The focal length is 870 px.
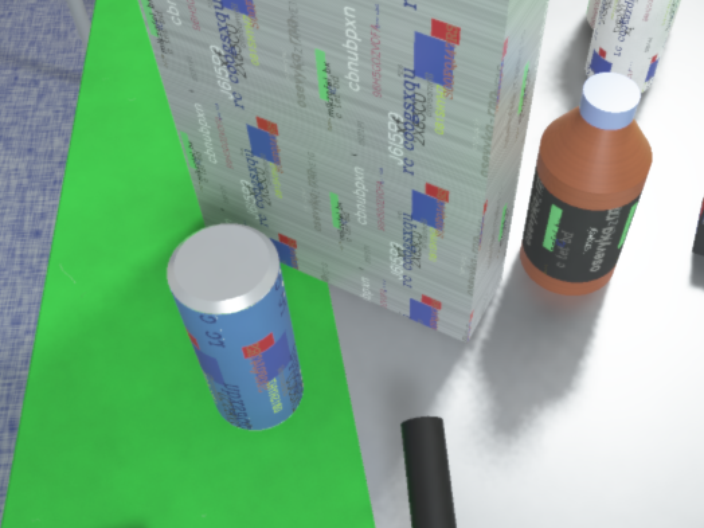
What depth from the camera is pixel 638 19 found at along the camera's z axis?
59.7 cm

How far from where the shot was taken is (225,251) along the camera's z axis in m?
0.423

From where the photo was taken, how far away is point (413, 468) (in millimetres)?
423

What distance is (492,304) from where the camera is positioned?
55.5cm

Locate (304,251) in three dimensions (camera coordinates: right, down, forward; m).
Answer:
(-0.030, -0.007, 0.554)

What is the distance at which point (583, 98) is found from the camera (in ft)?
1.503

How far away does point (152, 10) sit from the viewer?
17.69 inches

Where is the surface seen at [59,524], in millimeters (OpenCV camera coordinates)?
(-159, 143, 487)

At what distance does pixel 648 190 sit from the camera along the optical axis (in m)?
0.605

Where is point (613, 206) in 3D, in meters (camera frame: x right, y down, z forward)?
(0.147, -0.033, 0.484)

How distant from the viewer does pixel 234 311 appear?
408 mm

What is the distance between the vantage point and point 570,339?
1.762 ft

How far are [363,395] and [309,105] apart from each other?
0.587 ft
